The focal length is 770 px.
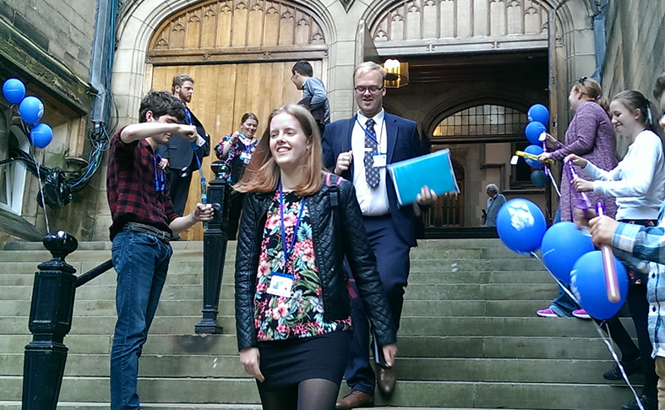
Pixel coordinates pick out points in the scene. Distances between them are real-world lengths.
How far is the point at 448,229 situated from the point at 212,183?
24.8 ft

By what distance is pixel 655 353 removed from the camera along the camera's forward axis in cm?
213

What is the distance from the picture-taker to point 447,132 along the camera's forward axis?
636 inches

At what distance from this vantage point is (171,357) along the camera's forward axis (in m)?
4.79

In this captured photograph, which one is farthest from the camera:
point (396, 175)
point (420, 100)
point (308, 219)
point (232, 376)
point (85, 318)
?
point (420, 100)

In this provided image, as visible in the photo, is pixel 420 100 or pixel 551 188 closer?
pixel 551 188

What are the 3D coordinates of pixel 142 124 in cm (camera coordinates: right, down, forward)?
(-93, -39, 382)

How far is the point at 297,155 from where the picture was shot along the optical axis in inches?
107

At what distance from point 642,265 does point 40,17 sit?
936 cm

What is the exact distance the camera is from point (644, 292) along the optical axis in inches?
145

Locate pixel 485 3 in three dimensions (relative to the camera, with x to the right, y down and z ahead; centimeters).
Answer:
(213, -280, 1076)

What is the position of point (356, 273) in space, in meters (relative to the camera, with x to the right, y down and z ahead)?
(0.09, 0.25, 2.74)

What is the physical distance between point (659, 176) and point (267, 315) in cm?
203

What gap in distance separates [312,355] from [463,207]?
16.1 metres

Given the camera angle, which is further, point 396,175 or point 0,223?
point 0,223

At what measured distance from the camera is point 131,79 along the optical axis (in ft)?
36.8

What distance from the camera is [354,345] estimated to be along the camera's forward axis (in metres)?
3.97

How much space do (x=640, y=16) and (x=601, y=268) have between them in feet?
12.7

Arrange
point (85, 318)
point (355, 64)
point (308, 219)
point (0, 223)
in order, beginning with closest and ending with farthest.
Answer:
point (308, 219), point (85, 318), point (0, 223), point (355, 64)

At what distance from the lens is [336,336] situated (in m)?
2.50

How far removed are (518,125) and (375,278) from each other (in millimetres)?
13780

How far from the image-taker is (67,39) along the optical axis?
10.5m

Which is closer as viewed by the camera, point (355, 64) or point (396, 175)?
point (396, 175)
